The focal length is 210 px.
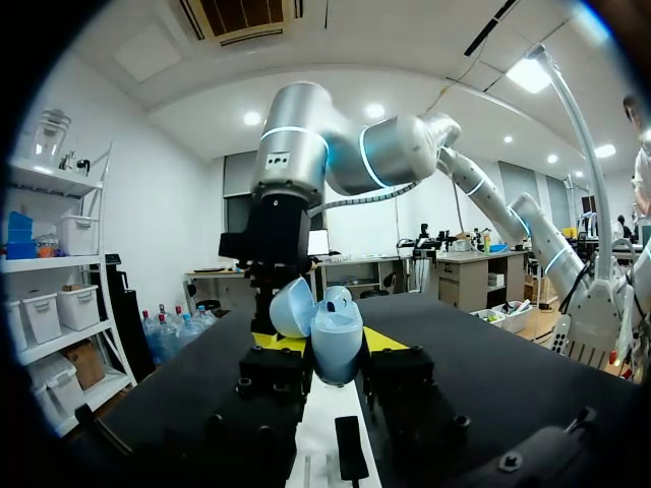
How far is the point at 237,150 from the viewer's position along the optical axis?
9.090 ft

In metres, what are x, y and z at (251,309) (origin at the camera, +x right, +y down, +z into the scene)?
(-0.289, 0.211, 0.678)

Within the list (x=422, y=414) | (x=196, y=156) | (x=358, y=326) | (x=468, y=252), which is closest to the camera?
(x=422, y=414)

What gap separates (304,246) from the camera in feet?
0.838

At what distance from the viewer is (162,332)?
1.179 meters

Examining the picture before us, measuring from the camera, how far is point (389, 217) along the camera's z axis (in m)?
3.015

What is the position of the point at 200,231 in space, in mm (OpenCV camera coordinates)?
(-1962, -247, 2679)

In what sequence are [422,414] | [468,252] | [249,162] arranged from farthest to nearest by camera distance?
1. [249,162]
2. [468,252]
3. [422,414]

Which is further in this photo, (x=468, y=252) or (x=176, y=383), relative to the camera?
(x=468, y=252)

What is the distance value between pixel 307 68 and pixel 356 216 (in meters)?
2.051

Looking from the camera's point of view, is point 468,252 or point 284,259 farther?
point 468,252

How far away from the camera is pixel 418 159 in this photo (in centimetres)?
25.4

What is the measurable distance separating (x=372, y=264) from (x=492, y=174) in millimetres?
2791

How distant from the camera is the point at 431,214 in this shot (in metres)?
2.930

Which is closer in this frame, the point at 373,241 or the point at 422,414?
the point at 422,414

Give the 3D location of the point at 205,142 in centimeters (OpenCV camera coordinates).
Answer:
(-178.5, -145.4, 229.8)

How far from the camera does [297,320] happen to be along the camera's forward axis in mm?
102

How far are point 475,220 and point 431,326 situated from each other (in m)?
3.270

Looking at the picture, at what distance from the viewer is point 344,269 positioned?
9.345 ft

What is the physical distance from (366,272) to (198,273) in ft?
7.042

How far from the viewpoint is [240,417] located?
4.8cm

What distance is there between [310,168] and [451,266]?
73.33 inches

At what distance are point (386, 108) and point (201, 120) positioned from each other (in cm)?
211.3
